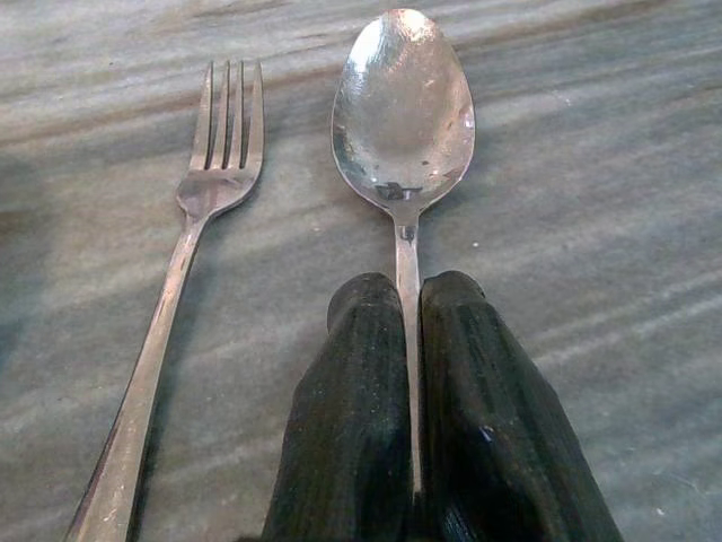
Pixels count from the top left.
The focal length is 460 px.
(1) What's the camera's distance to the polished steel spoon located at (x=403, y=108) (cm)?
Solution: 13.2 centimetres.
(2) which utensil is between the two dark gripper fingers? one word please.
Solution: spoon
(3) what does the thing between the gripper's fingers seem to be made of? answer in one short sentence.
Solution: it seems to be made of shiny metal.
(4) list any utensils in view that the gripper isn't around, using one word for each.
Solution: fork
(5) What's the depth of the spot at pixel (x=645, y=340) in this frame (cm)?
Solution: 9.9 centimetres.
